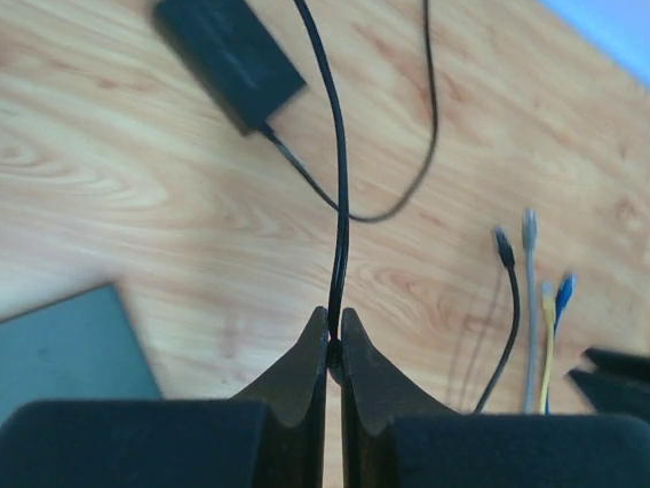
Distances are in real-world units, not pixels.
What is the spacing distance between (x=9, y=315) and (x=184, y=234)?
5.01 inches

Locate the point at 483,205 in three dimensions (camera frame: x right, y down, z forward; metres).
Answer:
(0.162, -0.039, 0.452)

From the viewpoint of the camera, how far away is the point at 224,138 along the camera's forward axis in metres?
0.354

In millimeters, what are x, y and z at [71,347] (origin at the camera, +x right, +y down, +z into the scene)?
(-168, 69, 297)

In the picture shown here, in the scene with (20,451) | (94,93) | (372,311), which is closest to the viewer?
(20,451)

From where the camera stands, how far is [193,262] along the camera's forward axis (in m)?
0.349

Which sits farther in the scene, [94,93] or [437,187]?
[437,187]

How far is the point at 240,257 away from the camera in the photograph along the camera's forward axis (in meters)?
0.362

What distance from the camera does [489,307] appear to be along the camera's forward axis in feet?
1.512

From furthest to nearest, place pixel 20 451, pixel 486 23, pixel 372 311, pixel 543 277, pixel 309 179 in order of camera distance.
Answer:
1. pixel 543 277
2. pixel 486 23
3. pixel 372 311
4. pixel 309 179
5. pixel 20 451

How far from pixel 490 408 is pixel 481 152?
0.271 meters

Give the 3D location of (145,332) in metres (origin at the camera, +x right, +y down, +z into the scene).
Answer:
(-0.135, 0.067, 0.338)

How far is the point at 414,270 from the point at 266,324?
0.150m

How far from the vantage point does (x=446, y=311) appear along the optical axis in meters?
0.441

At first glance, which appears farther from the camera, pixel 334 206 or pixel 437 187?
pixel 437 187

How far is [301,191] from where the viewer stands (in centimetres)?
37.9

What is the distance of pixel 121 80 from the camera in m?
0.325

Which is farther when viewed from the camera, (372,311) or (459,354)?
(459,354)

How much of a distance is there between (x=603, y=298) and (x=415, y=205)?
294mm

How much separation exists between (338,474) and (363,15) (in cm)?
38.5

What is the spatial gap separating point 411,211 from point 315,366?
1.114 ft

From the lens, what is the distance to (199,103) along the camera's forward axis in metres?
0.345

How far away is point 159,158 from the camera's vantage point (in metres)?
0.336
